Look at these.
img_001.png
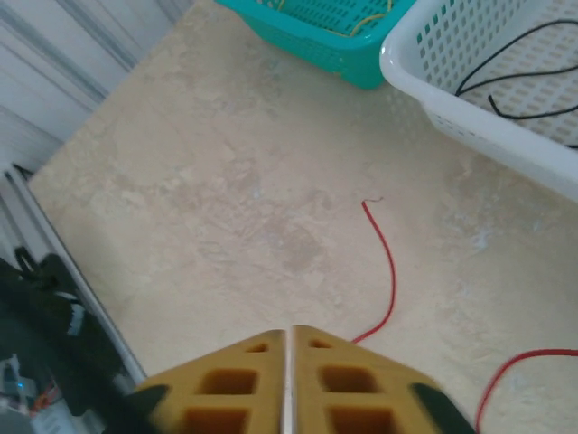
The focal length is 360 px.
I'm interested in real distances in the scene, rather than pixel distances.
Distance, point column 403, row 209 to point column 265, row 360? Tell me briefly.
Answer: Just about 28 cm.
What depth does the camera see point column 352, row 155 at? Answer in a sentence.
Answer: The depth is 37 cm.
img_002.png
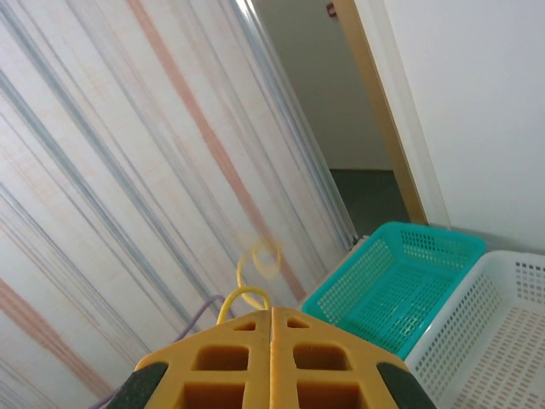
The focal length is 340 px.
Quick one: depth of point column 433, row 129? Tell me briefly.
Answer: 74 cm.
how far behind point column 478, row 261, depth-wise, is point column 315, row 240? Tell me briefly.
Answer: Something like 39 cm.
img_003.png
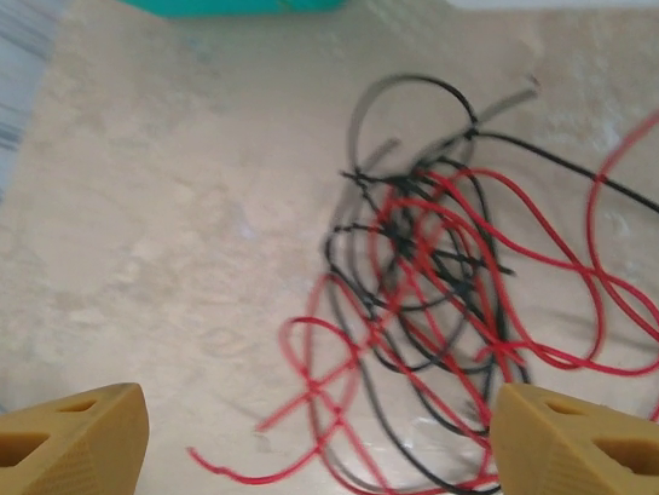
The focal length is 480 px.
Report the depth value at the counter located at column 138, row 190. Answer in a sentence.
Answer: The depth is 39 cm.
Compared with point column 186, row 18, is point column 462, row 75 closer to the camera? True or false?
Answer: True.
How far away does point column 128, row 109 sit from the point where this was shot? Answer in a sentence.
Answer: The camera is 42 cm from point column 128, row 109.
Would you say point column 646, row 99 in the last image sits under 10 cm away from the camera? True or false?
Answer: False.
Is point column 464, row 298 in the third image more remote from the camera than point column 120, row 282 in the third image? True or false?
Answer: False.
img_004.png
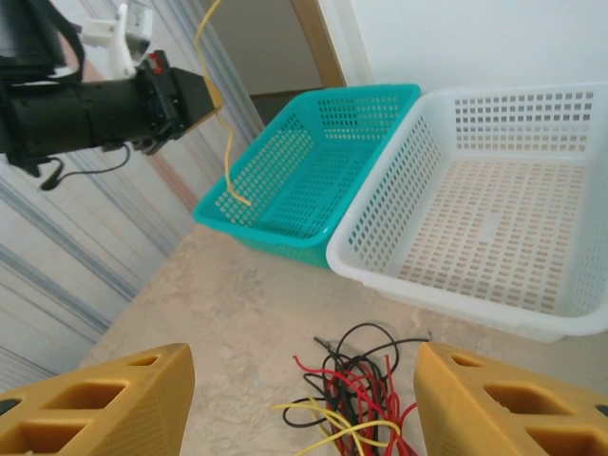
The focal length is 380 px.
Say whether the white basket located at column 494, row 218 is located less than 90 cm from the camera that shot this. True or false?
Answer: True.
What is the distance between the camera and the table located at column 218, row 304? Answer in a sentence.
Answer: Its depth is about 58 cm.
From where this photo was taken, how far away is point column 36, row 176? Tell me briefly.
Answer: 31 cm or so.
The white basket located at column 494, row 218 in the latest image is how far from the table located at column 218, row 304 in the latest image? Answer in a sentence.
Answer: They're about 41 cm apart.
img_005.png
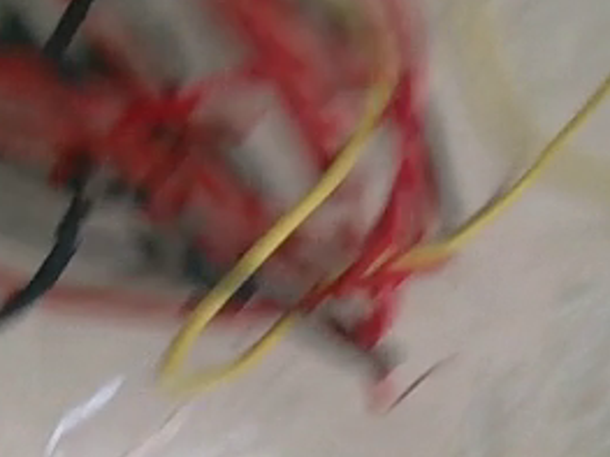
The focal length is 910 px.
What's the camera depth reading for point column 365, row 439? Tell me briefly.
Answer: Somewhere near 23 cm.
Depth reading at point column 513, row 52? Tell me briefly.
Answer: 26 cm, roughly.
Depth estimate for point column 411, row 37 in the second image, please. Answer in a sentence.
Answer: The depth is 66 cm.
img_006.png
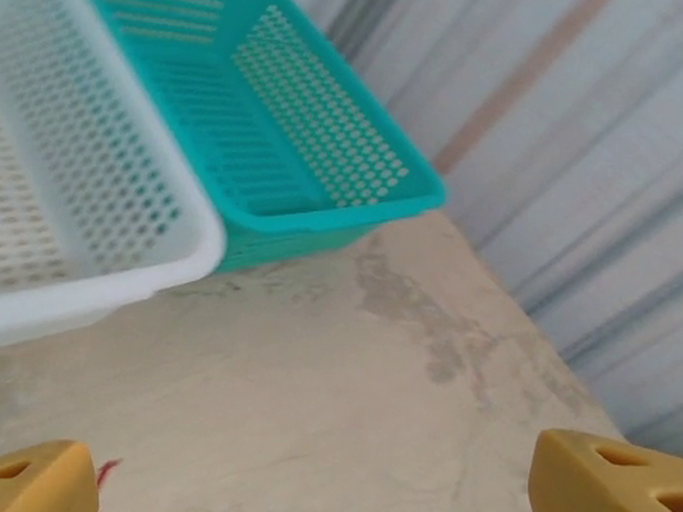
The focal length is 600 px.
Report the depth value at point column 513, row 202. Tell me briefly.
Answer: Maybe 77 cm.
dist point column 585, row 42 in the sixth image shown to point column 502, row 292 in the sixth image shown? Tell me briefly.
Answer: Estimated: 30 cm.
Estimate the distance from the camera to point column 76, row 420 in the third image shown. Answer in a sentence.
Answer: Point column 76, row 420 in the third image shown sits about 8 cm away.
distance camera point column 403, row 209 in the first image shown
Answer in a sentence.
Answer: It's about 33 cm away.
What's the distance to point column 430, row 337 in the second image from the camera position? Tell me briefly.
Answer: 57 cm or so.
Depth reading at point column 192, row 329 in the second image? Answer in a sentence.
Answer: It's 84 cm away.
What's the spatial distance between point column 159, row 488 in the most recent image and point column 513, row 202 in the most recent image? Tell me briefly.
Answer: ~58 cm
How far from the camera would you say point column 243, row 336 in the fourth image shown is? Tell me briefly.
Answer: Around 52 cm.
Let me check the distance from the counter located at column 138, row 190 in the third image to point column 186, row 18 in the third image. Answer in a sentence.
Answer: That's roughly 15 cm.
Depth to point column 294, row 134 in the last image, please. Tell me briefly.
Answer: About 62 cm.
